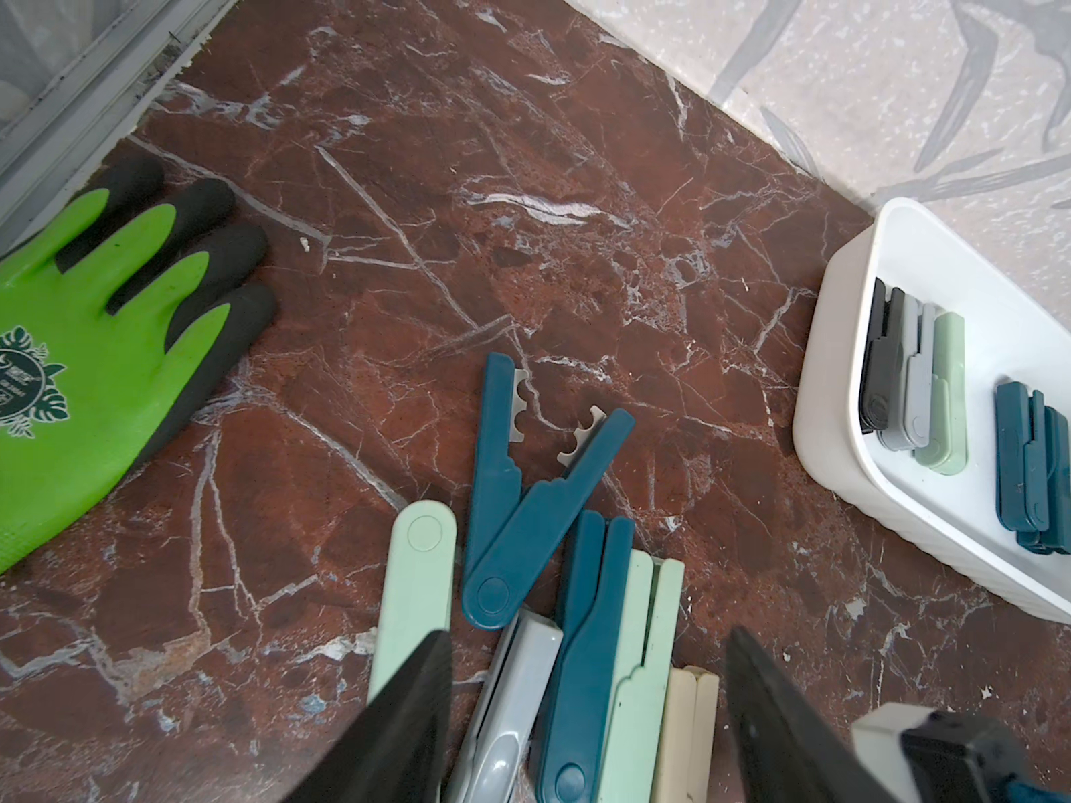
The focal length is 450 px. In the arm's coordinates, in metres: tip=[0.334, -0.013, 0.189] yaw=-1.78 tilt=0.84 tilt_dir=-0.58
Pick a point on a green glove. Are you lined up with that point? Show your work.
Green glove: at (97, 338)
Where the gripper would land if it went straight down: (475, 592)
Error right in the image ≈ -0.173 m
Error up in the image ≈ 0.104 m
Image right, in the arm's axes = (cos(yaw), sin(yaw)) = (cos(-1.78), sin(-1.78)) = (-0.208, -0.978)
Image up, in the arm's axes = (-sin(yaw), cos(yaw)) = (0.978, -0.208)
Move = error right * image right + error up * image up = -0.173 * (-0.208, -0.978) + 0.104 * (0.978, -0.208) = (0.138, 0.148) m
New position = tip + move = (0.334, -0.013) + (0.138, 0.148) = (0.472, 0.135) m
Distance to move = sqrt(0.138^2 + 0.148^2) = 0.202 m
Lined up (within 0.02 m)? 0.202 >= 0.02, so no
